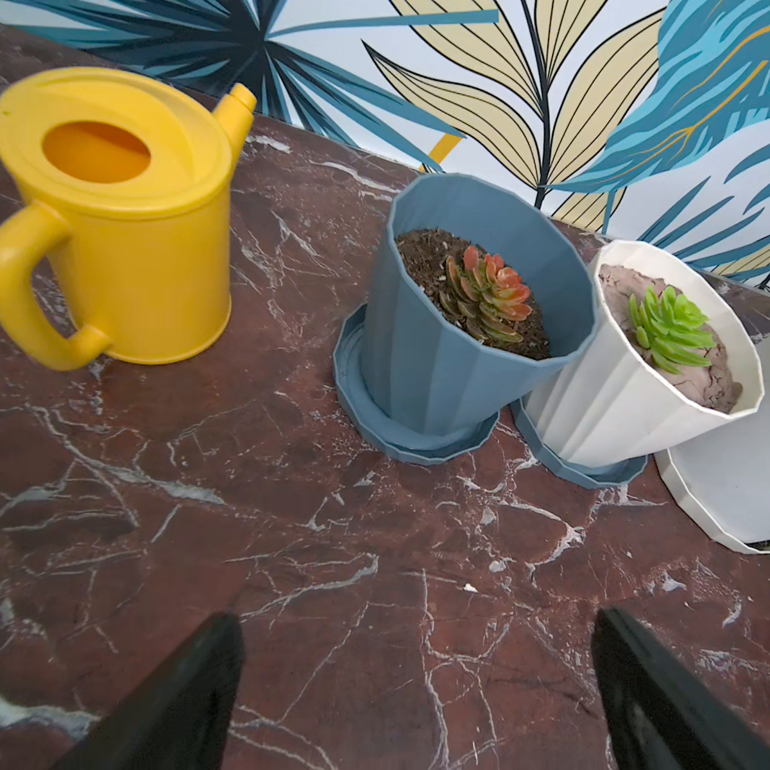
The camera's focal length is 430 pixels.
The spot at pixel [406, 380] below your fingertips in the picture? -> No.
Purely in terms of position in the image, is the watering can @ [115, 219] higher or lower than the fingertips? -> The watering can @ [115, 219] is higher in the image.
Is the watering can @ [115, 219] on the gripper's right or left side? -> Pretty sure it's left.
